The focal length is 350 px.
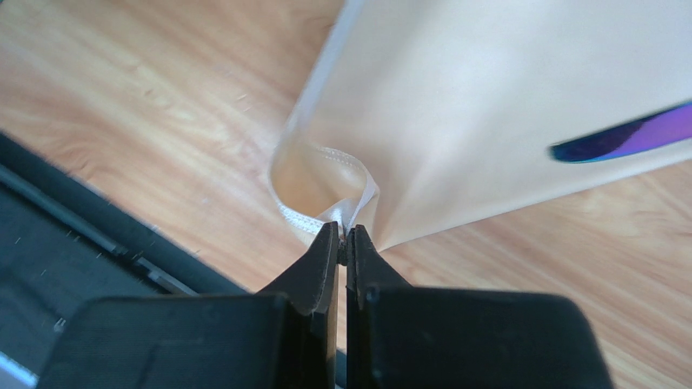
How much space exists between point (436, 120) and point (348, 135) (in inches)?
2.06

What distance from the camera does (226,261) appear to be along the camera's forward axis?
237 mm

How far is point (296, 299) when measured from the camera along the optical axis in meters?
0.07

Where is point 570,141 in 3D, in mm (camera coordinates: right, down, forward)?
(131, -30, 198)

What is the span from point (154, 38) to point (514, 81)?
220 mm

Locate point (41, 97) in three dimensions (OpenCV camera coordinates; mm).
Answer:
(-204, -65, 234)

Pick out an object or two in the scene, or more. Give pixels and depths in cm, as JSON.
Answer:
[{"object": "purple utensil", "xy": [625, 138], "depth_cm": 19.4}]

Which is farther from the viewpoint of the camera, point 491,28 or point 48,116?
point 48,116

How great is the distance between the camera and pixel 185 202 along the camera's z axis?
234 millimetres

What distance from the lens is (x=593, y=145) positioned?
0.645 ft

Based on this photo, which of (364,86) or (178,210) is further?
(178,210)

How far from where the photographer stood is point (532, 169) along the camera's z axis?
0.20 m

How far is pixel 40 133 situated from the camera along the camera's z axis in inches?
9.40

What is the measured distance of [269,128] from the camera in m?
0.22

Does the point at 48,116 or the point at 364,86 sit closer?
the point at 364,86

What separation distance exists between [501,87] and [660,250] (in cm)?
13.4

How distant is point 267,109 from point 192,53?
6.0 centimetres

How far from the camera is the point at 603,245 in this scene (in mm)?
205
